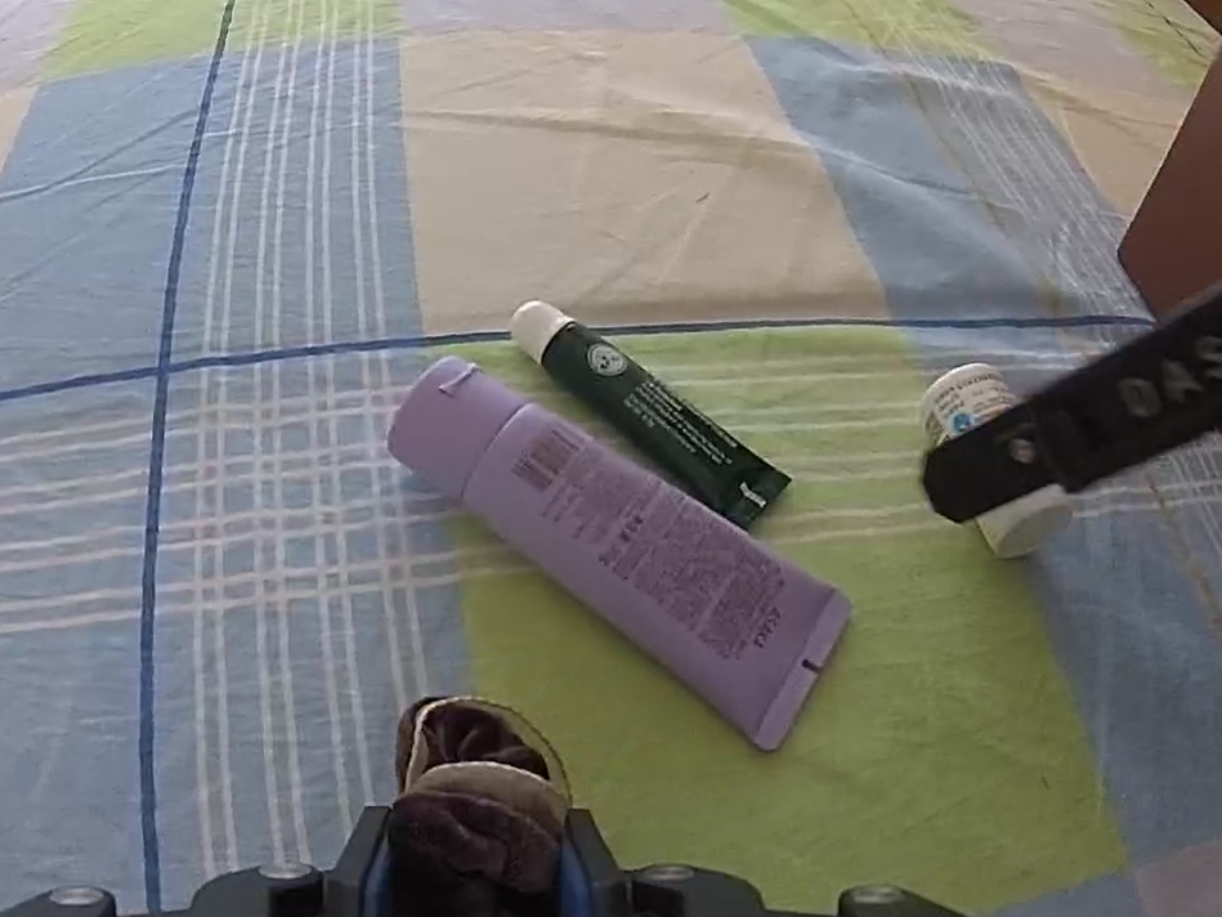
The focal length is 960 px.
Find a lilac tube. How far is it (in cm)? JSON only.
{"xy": [697, 593], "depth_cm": 20.6}
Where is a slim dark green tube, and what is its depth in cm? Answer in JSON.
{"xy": [705, 459], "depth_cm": 23.2}
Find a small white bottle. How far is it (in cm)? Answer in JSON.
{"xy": [968, 394], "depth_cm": 22.8}
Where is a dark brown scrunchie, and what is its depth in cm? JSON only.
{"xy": [475, 824], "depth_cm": 13.7}
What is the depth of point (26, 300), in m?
0.262
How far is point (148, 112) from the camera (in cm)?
30.9
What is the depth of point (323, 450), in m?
0.238
